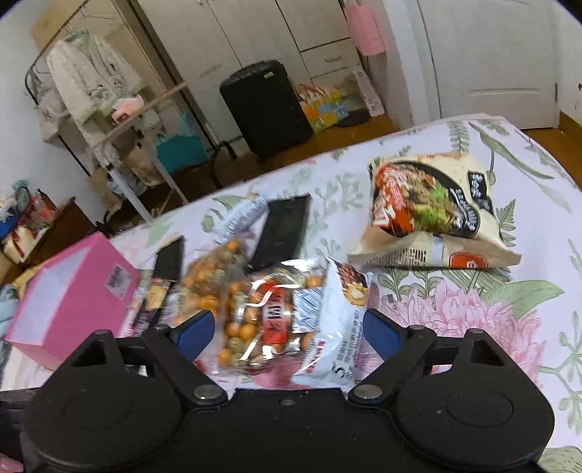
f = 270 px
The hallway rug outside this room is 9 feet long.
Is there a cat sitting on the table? No
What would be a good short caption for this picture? Snack packets on a floral tablecloth
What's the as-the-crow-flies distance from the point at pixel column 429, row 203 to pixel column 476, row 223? Roughly 43 millimeters in a straight line.
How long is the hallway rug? The hallway rug is 9 feet long.
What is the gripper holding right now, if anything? Nothing
